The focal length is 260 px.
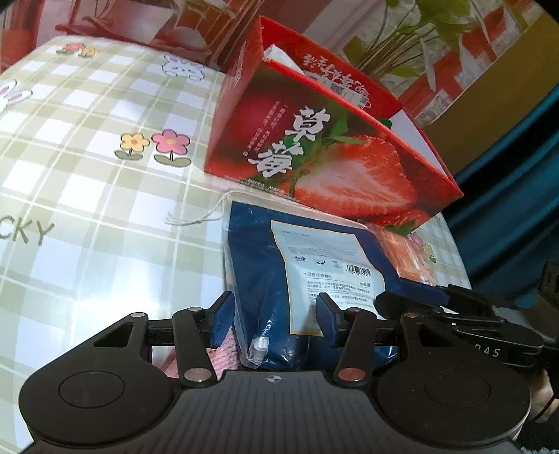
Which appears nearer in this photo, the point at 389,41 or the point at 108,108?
the point at 108,108

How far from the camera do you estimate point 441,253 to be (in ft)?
1.44

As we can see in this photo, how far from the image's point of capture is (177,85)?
29.5 centimetres

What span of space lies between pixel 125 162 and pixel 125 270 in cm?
10.2

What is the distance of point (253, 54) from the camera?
0.19 m

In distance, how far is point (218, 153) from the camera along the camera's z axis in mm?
223

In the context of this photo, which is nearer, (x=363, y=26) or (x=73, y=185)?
(x=73, y=185)

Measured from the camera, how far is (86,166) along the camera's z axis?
17.5 centimetres

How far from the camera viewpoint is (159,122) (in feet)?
0.80

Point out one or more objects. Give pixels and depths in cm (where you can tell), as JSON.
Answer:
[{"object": "pink cloth", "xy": [223, 356]}, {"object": "checked tablecloth", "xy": [87, 156], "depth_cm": 17.9}, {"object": "frayed string", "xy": [197, 221]}, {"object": "red strawberry box", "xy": [314, 153], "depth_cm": 22.7}, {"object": "blue packet", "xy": [262, 251]}]

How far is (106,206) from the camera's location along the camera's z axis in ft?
0.56

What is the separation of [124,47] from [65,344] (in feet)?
1.40

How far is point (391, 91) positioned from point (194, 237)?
0.57m

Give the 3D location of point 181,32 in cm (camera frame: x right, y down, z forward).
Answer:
(-18.3, -39.3, 37.4)

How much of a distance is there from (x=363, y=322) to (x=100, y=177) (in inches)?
8.43

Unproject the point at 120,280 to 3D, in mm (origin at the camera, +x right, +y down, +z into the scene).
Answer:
(-104, 32, 153)

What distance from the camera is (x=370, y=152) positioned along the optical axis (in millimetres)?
225

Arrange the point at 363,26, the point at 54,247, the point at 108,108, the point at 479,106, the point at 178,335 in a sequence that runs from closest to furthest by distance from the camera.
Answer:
1. the point at 178,335
2. the point at 54,247
3. the point at 108,108
4. the point at 363,26
5. the point at 479,106
